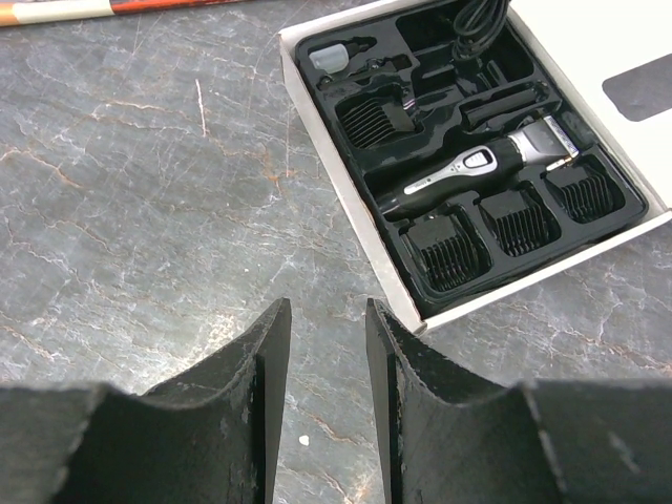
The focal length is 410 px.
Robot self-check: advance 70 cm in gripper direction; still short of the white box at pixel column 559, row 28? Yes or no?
no
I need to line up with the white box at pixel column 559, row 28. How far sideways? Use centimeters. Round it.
right by 20
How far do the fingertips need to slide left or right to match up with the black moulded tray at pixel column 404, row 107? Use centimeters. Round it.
right by 6
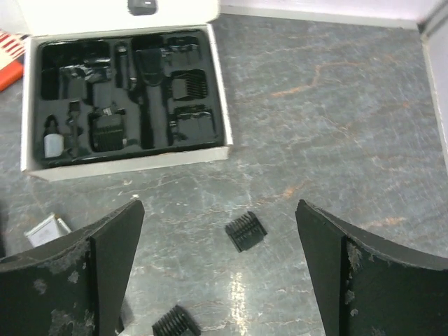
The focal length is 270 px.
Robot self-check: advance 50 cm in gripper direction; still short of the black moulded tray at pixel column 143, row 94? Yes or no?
no
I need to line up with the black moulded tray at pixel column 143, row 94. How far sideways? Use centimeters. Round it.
left by 11
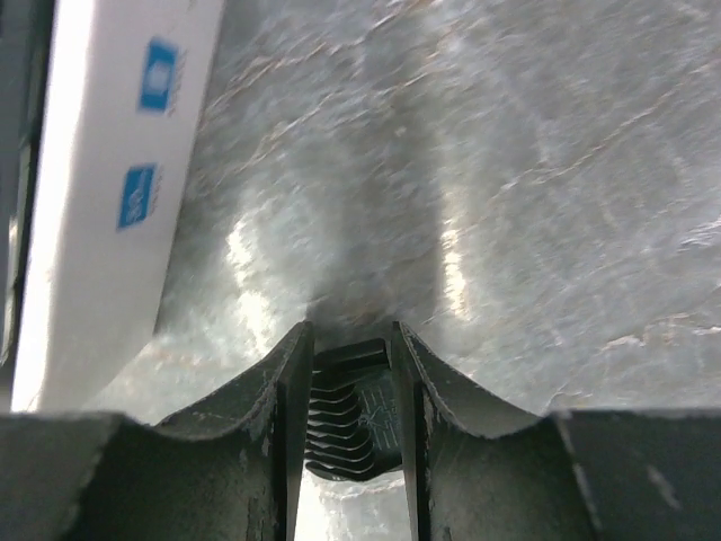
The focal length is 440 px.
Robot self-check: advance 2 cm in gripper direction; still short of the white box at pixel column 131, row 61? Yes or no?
no
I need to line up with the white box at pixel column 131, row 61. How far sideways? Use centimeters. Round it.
left by 4
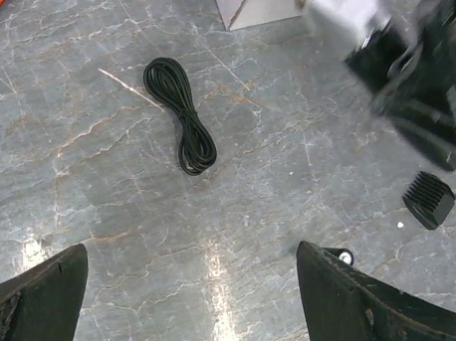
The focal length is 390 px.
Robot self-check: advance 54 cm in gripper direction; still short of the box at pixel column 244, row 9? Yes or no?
no
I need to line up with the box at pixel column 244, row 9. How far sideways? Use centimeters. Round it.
right by 5
